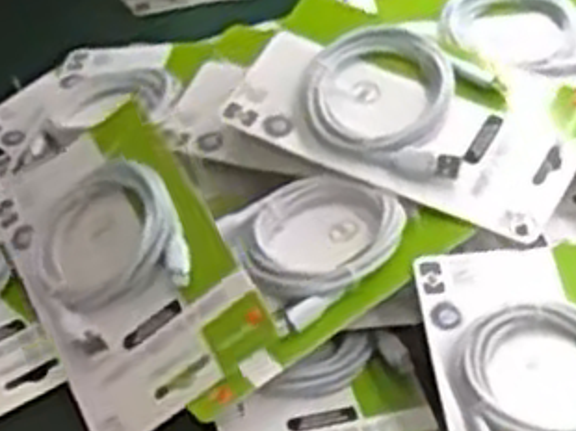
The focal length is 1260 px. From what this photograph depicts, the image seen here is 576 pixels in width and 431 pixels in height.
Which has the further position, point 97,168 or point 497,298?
point 97,168

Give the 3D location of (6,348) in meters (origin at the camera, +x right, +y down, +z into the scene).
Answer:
(-0.140, 0.066, 0.632)

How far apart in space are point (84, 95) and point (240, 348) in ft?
0.861

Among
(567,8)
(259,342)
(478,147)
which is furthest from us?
(567,8)

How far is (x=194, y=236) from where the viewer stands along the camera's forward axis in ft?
2.020

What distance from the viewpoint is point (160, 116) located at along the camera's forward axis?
725 mm

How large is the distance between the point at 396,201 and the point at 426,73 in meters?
0.085

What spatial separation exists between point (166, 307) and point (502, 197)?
17.4 cm

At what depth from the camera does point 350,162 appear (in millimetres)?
643

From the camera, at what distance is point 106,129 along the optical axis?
0.682m

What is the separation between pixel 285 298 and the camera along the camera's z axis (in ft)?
1.963

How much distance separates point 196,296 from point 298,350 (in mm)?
56

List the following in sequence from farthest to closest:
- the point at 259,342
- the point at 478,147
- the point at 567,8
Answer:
the point at 567,8, the point at 478,147, the point at 259,342

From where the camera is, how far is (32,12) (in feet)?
3.186

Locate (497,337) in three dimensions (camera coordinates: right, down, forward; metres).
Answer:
(0.096, 0.056, 0.573)

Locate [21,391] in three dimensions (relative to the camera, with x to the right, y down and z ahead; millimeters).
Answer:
(-128, 84, 608)

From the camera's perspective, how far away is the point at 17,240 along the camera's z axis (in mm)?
673

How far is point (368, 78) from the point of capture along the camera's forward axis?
67.2 centimetres

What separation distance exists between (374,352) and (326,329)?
3.7 cm

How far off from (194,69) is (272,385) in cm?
24.4

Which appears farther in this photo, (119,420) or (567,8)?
(567,8)

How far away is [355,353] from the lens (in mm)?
611
